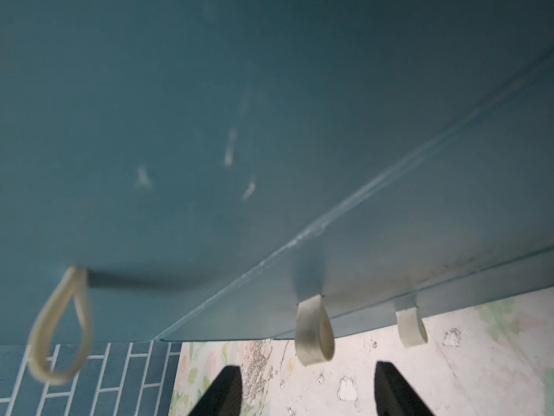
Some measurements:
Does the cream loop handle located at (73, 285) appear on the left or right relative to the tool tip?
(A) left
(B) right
A

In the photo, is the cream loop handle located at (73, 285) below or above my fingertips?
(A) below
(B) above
B

